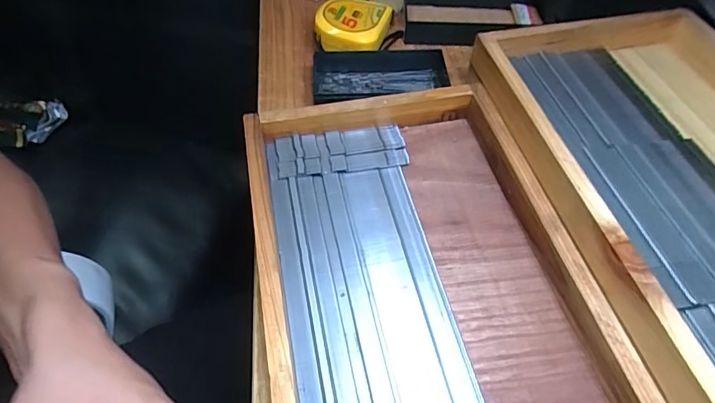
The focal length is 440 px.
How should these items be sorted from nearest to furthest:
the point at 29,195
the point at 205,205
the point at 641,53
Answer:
the point at 29,195 → the point at 641,53 → the point at 205,205

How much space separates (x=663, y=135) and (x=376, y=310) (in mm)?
251

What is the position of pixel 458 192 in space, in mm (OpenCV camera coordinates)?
(78, -7, 343)

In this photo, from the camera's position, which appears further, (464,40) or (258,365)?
(464,40)

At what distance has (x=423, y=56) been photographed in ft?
1.363

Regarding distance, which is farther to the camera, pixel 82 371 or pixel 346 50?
pixel 346 50

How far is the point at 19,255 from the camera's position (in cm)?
26.6

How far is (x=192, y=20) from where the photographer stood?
0.831 metres

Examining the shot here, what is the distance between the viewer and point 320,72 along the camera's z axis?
0.429m

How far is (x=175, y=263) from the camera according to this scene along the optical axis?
2.438 feet

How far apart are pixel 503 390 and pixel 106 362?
0.218 meters

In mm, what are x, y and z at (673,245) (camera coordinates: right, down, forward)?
(196, 27, 275)

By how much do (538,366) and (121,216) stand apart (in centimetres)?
75.0

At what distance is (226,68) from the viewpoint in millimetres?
871

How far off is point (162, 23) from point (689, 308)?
3.002ft

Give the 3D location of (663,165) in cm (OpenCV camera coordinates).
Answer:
(21.7, -2.6, 31.5)

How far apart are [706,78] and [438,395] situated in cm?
34.3

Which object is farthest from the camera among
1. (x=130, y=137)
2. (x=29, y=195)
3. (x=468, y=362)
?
(x=130, y=137)

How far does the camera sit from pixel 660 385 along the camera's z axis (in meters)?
0.228

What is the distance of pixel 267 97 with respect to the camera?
416 mm

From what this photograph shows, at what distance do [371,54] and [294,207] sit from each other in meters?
0.175

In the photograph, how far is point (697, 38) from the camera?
0.378m

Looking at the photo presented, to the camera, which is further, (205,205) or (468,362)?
(205,205)
